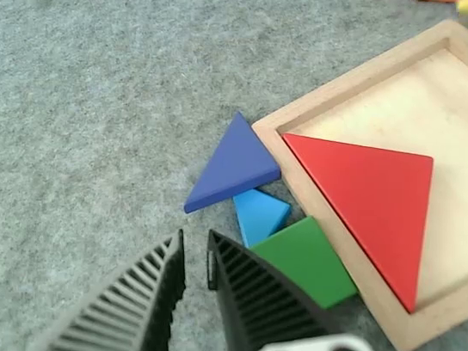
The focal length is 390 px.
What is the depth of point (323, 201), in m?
0.179
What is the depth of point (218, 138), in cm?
21.5
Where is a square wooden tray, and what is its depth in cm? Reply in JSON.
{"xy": [425, 98], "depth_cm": 19.7}
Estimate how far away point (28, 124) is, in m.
0.257
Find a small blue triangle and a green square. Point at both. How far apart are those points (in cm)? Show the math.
Small blue triangle: pixel (262, 214), depth ~ 17.9 cm
Green square: pixel (300, 251), depth ~ 16.3 cm
Gap across the image ~ 2.0 cm
Depth gap = 17.9 - 16.3 = 1.6 cm
Total distance = sqrt(gap across the image**2 + depth gap**2) = sqrt(2.0**2 + 1.6**2) = 2.6 cm
